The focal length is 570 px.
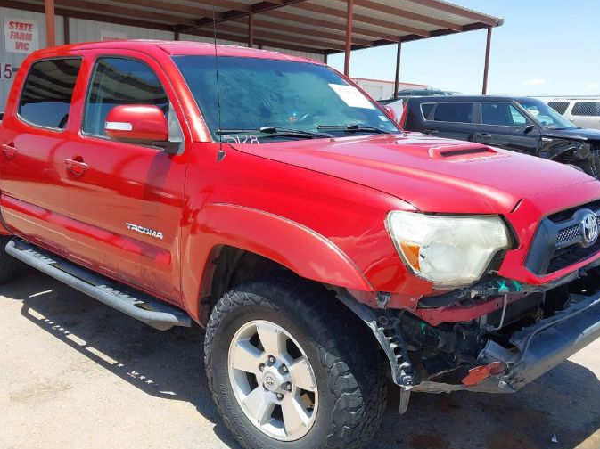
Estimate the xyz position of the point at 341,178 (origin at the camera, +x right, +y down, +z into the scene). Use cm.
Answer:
(16, -18, 223)

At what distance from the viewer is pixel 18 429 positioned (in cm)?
277

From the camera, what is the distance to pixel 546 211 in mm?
2262

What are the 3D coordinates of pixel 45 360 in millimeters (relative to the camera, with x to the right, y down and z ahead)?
(-1617, 862, 3534)

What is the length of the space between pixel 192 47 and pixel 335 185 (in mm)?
1570

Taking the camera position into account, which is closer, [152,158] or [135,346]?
[152,158]

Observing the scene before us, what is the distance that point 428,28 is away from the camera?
1797 centimetres

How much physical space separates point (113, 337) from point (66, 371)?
21.3 inches

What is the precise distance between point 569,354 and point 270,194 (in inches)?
55.5

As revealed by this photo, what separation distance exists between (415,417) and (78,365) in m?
2.05

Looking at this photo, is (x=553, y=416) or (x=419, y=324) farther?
(x=553, y=416)

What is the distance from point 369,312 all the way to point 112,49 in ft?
7.74

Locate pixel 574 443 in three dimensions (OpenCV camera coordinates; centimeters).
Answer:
(136, 109, 289)

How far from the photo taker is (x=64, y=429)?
9.17ft

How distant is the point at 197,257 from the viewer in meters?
2.62

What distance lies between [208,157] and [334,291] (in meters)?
0.90

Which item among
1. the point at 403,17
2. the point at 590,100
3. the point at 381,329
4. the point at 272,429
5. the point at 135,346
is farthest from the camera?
the point at 590,100

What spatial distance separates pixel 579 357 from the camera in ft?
12.8

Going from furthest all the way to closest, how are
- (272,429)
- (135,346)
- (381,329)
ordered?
(135,346), (272,429), (381,329)

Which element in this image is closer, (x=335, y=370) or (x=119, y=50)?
(x=335, y=370)

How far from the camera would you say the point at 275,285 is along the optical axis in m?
2.37

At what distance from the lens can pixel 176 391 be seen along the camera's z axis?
3232 millimetres

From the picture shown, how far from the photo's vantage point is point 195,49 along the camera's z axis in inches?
128
